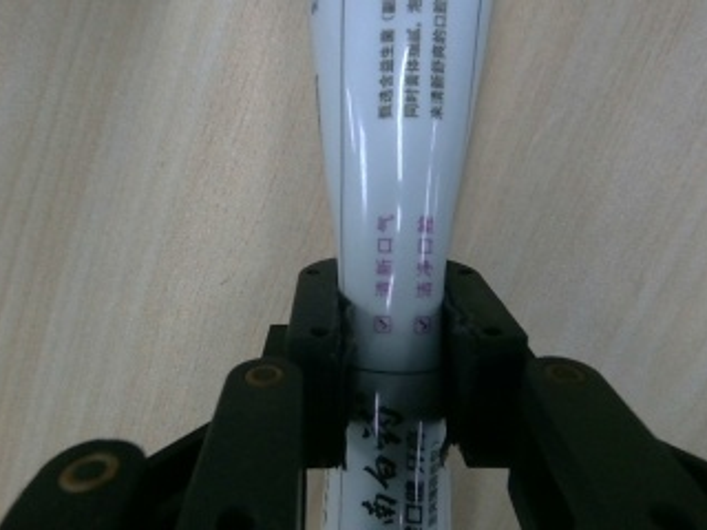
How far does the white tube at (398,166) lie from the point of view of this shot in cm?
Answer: 7.3 cm
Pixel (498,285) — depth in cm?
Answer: 11.4 cm
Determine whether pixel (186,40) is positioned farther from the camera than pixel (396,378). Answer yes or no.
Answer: yes
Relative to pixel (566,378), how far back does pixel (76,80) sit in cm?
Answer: 4.2 cm
